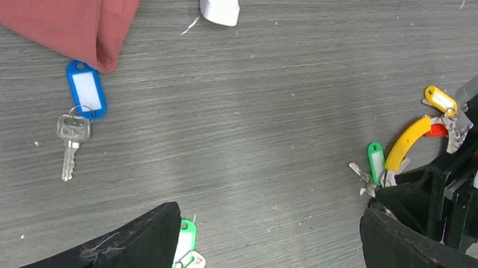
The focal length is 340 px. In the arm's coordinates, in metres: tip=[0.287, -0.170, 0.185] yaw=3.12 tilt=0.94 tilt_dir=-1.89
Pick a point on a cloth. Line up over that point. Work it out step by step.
Cloth: pixel (76, 8)
Where the gripper would land: (200, 191)
Error right in the image ≈ -0.097 m
Error up in the image ≈ 0.134 m
Image right, in the arm's axes = (cos(yaw), sin(yaw)) = (cos(3.12), sin(3.12)) = (-1.000, 0.022)
Image up, in the arm's axes = (-sin(yaw), cos(yaw)) = (-0.022, -1.000)
Move = error right × image right + error up × image up = -0.097 × (-1.000, 0.022) + 0.134 × (-0.022, -1.000) = (0.094, -0.136) m
Target = tip + move = (0.287, -0.170) + (0.094, -0.136) = (0.381, -0.306) m
Distance to move = √(0.094² + (-0.136)²) = 0.165 m
Lined up before moving (within 0.02 m)? 0.165 ≥ 0.02, so no
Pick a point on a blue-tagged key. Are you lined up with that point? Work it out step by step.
Blue-tagged key: pixel (89, 99)
Where the gripper would land: (200, 191)
Error right in the image ≈ -0.091 m
Error up in the image ≈ 0.074 m
Image right, in the arm's axes = (cos(yaw), sin(yaw)) = (cos(3.12), sin(3.12)) = (-1.000, 0.022)
Image up, in the arm's axes = (-sin(yaw), cos(yaw)) = (-0.022, -1.000)
Move = error right × image right + error up × image up = -0.091 × (-1.000, 0.022) + 0.074 × (-0.022, -1.000) = (0.089, -0.076) m
Target = tip + move = (0.287, -0.170) + (0.089, -0.076) = (0.376, -0.246) m
Distance to move = √(0.089² + (-0.076)²) = 0.117 m
Lined up (within 0.02 m)? 0.117 ≥ 0.02, so no
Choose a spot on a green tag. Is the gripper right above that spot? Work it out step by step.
Green tag: pixel (188, 230)
Where the gripper would land: (200, 191)
Error right in the image ≈ -0.011 m
Error up in the image ≈ -0.035 m
Image right, in the arm's axes = (cos(yaw), sin(yaw)) = (cos(3.12), sin(3.12)) = (-1.000, 0.022)
Image up, in the arm's axes = (-sin(yaw), cos(yaw)) = (-0.022, -1.000)
Move = error right × image right + error up × image up = -0.011 × (-1.000, 0.022) + (-0.035) × (-0.022, -1.000) = (0.012, 0.035) m
Target = tip + move = (0.287, -0.170) + (0.012, 0.035) = (0.299, -0.135) m
Distance to move = √(0.012² + 0.035²) = 0.037 m
Lined up (within 0.02 m)? 0.037 ≥ 0.02, so no
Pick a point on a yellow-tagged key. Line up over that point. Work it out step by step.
Yellow-tagged key: pixel (435, 97)
Where the gripper would land: (200, 191)
Error right in the image ≈ 0.274 m
Error up in the image ≈ 0.109 m
Image right, in the arm's axes = (cos(yaw), sin(yaw)) = (cos(3.12), sin(3.12)) = (-1.000, 0.022)
Image up, in the arm's axes = (-sin(yaw), cos(yaw)) = (-0.022, -1.000)
Move = error right × image right + error up × image up = 0.274 × (-1.000, 0.022) + 0.109 × (-0.022, -1.000) = (-0.276, -0.103) m
Target = tip + move = (0.287, -0.170) + (-0.276, -0.103) = (0.011, -0.273) m
Distance to move = √((-0.276)² + (-0.103)²) = 0.295 m
Lined up before moving (within 0.02 m)? 0.295 ≥ 0.02, so no
